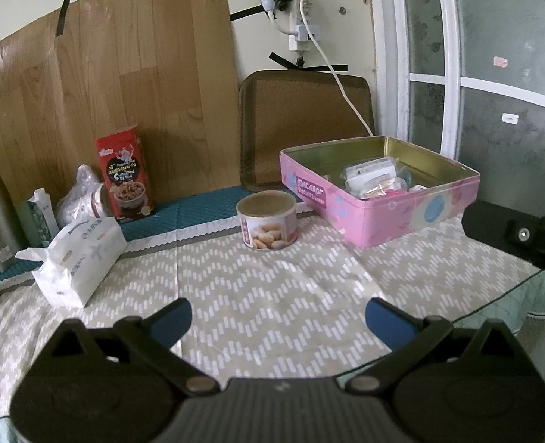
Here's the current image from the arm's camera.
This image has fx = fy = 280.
(1) Point to a round snack can.
Solution: 267,220
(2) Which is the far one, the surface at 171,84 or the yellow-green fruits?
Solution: I'd need a view that shows the yellow-green fruits, and this one doesn't.
(3) For this image, determine the depth of the plastic bag @ 83,199.
Solution: 48.0 centimeters.
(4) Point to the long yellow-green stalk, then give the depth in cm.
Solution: I can't see the long yellow-green stalk here.
(5) Tell me which of the surface at 500,101 and the surface at 331,132 sits nearer to the lens.
Solution: That would be the surface at 500,101.
